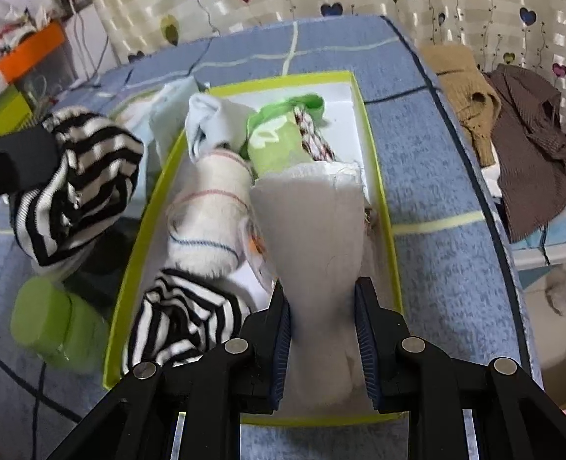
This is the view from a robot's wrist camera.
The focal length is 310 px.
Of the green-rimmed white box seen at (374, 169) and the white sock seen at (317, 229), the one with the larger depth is the green-rimmed white box.
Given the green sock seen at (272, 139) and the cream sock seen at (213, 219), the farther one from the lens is the green sock.
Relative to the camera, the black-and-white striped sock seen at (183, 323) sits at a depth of 148 mm.
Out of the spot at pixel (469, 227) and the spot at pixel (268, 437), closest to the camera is the spot at pixel (268, 437).
